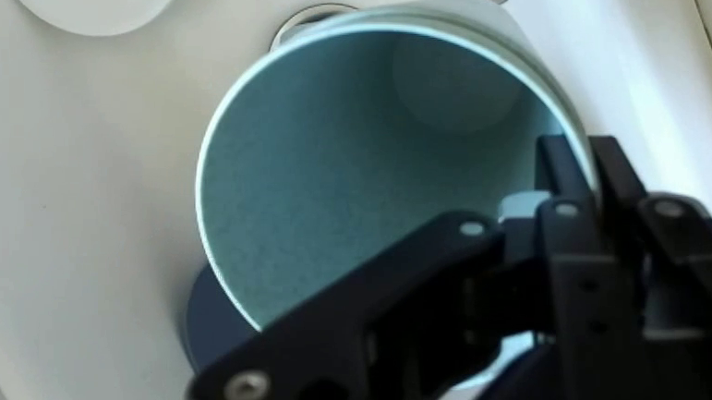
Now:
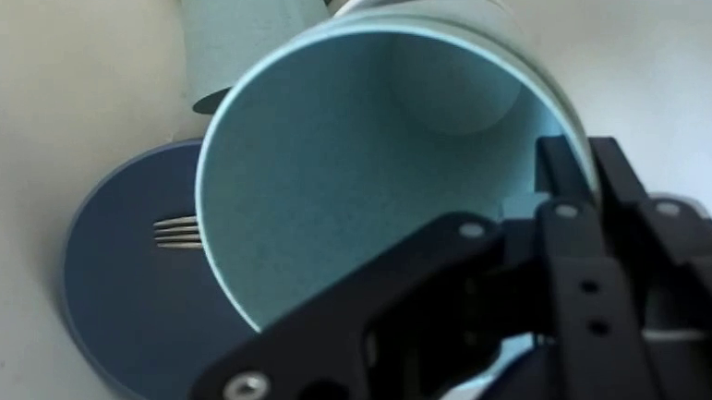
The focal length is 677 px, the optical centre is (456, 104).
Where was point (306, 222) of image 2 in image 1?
moved
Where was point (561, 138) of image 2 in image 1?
on the gripper
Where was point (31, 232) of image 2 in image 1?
[165, 278]
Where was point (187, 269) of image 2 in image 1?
hidden
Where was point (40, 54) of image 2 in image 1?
[179, 148]
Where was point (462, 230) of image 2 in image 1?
on the gripper
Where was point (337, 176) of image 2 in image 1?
moved
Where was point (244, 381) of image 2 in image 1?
on the gripper
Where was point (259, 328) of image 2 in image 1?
on the gripper
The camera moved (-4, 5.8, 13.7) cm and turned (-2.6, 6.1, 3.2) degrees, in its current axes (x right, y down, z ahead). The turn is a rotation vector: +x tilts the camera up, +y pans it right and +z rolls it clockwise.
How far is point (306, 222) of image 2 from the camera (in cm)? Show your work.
In image 1: it moved, so can't triangulate
Estimated depth ≈ 19.3 cm
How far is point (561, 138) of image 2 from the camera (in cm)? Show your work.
In image 1: it moves with the camera, so can't triangulate
Estimated depth ≈ 16.3 cm
